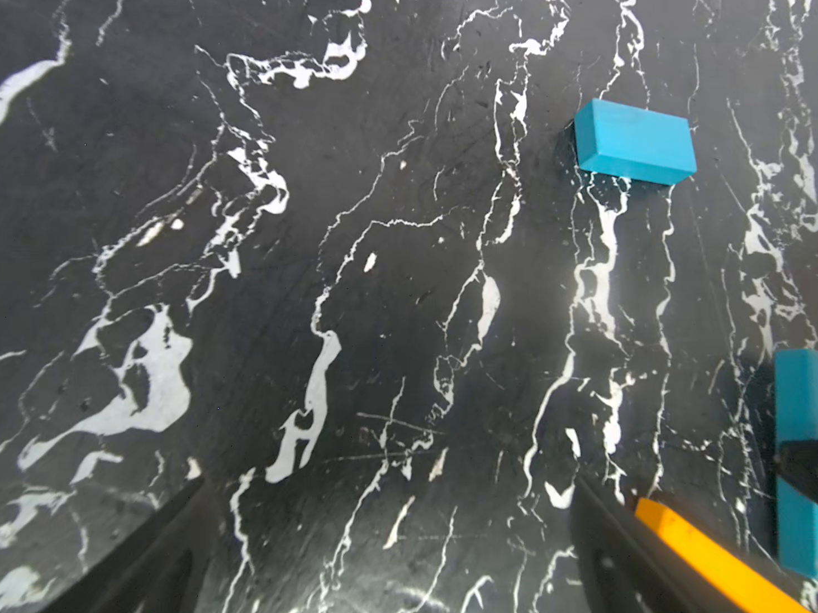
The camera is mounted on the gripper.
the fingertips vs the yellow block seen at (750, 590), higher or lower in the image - Higher.
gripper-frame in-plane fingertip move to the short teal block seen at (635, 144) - 11.9 centimetres to the right / 6.2 centimetres up.
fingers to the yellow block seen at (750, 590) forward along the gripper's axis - 1.6 centimetres.
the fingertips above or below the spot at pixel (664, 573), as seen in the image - Above.
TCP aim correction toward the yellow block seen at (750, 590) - 13.5 centimetres to the right / 7.4 centimetres down.
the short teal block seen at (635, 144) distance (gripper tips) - 19.0 centimetres.
